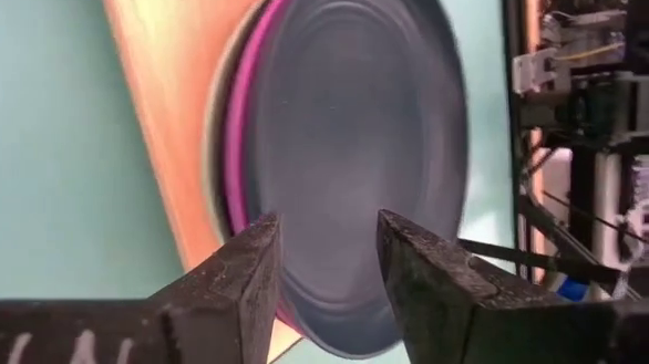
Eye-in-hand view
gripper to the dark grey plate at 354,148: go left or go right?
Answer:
Right, judging by the image.
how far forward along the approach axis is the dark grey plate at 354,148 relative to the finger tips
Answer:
I'd say 0.096 m.
